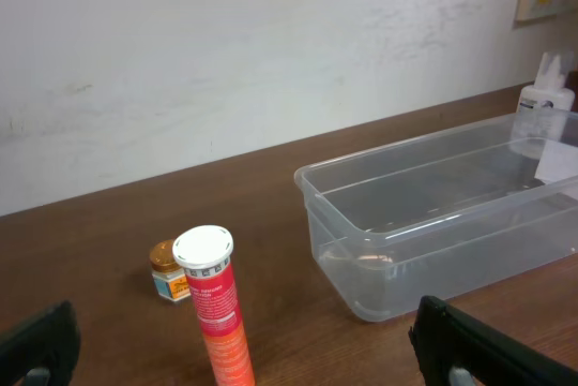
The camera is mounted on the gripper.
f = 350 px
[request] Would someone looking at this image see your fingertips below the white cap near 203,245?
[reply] yes
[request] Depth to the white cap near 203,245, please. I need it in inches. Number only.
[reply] 7.3
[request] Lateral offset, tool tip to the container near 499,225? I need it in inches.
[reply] right 7.7
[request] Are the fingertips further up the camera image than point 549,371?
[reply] yes
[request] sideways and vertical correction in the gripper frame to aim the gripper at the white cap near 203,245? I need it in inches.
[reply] left 0.9 / down 1.3
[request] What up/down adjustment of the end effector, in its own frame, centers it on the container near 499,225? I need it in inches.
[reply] down 2.7
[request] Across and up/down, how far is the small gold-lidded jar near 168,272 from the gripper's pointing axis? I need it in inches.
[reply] left 3.0 / down 5.6
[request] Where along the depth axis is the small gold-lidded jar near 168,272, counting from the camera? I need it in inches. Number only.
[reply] 13.0
